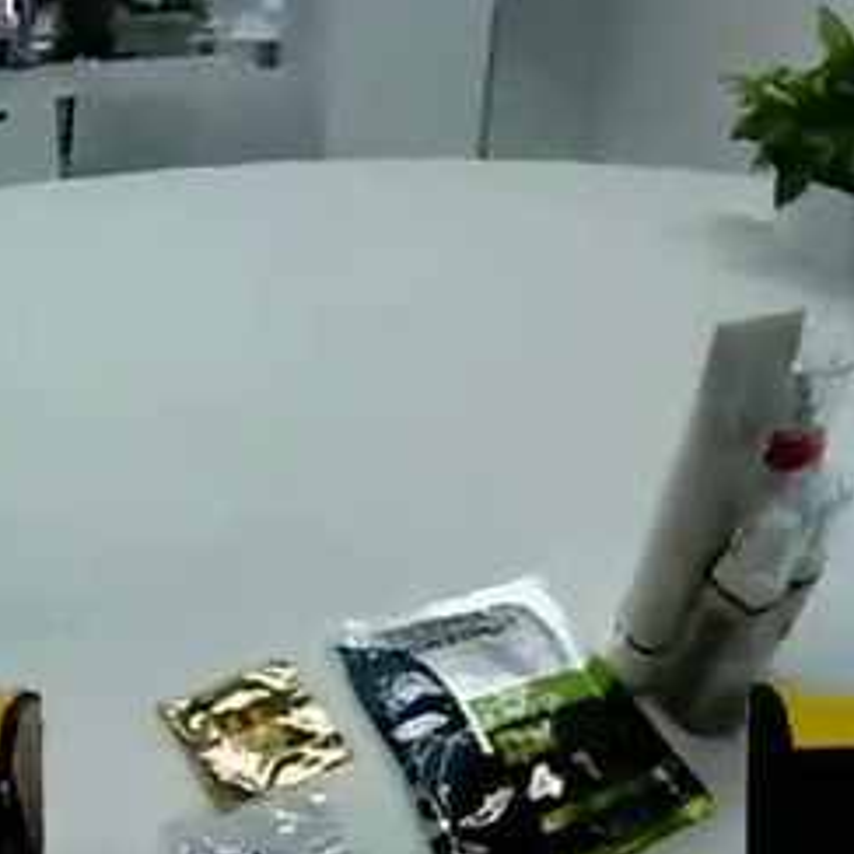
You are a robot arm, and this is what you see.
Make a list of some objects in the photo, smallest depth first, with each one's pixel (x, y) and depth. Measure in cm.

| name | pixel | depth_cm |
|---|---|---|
| clear plastic bottle | [754, 593] | 25.0 |
| gold foil packet | [253, 733] | 28.5 |

